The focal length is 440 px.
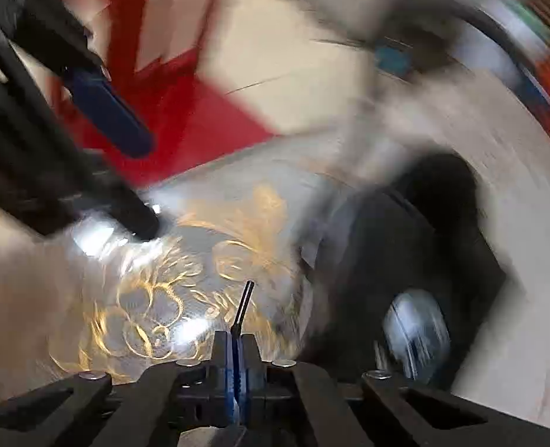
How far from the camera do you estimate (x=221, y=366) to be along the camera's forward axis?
0.101 metres

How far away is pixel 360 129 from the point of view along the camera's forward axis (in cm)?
41.0

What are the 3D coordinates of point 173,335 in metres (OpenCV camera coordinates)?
(-0.057, 0.064, 0.238)

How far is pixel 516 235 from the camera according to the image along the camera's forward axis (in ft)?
1.434

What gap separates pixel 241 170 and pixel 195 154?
0.445m

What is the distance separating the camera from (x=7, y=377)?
0.187 meters

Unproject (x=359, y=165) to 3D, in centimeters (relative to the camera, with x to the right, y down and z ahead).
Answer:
(7.4, -5.1, 38.0)

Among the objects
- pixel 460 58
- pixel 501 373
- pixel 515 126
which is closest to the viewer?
pixel 501 373

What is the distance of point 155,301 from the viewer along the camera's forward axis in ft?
0.801

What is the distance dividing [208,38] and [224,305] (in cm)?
69.9

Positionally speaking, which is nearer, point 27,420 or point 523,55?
point 27,420

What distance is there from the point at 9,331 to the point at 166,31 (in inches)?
25.09

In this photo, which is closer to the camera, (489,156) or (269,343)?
(269,343)

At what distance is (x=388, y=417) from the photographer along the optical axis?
0.071m

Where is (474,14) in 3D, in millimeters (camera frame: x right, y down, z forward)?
(751, -769, 1377)

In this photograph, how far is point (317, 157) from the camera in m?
0.363

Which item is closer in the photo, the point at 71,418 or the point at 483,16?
the point at 71,418

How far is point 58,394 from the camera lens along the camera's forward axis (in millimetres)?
72

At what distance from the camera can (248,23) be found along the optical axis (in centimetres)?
181.3

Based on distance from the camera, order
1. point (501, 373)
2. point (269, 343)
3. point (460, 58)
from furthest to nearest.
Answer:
point (460, 58) > point (501, 373) > point (269, 343)

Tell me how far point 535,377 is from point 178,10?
73.1 cm

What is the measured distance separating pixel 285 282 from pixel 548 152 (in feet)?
1.867

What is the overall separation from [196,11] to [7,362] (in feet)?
2.285
